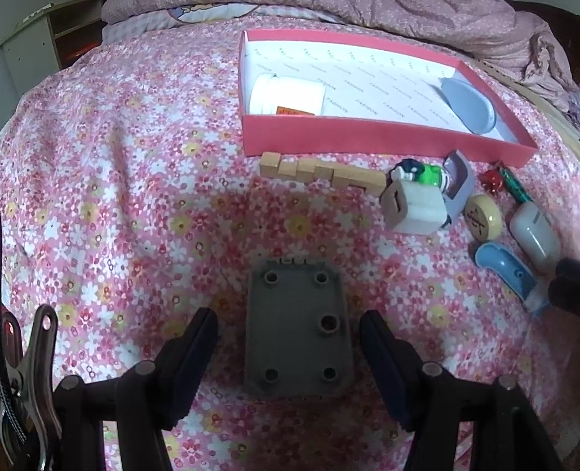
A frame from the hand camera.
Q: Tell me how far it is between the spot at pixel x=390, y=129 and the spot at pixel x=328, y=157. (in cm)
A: 4.6 cm
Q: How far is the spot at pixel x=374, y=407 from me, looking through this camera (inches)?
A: 4.0 in
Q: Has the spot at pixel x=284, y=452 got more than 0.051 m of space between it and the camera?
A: yes
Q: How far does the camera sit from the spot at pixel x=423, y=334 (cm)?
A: 12.0 cm
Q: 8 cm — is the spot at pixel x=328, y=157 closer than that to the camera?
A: no
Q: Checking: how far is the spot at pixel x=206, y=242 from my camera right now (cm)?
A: 14.1 cm
